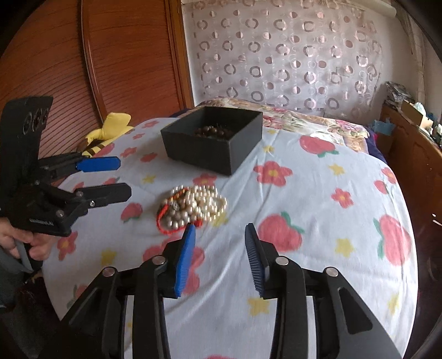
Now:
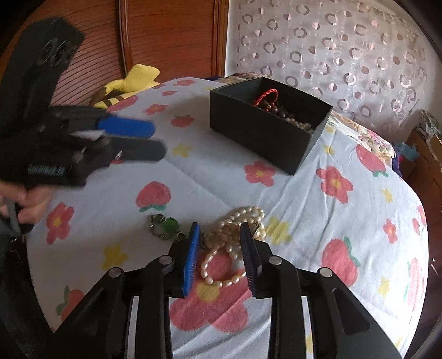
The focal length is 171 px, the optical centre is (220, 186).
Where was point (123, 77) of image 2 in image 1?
[101, 126]
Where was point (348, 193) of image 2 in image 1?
[286, 178]
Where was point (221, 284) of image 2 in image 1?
hidden
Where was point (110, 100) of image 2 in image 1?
[92, 149]
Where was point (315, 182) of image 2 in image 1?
[252, 176]
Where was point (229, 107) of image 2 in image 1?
[174, 140]
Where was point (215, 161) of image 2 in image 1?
[172, 180]
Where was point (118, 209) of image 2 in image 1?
[109, 225]
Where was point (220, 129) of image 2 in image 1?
[174, 156]
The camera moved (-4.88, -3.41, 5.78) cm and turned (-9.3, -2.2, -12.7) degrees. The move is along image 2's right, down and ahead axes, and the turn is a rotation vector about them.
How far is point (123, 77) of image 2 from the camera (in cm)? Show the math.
In image 1: (101, 126)
Lens distortion: too large to triangulate
Estimated depth ≈ 63.7 cm
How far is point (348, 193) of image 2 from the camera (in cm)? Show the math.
In image 1: (286, 178)
Lens distortion: too large to triangulate
Estimated depth ≈ 16.2 cm
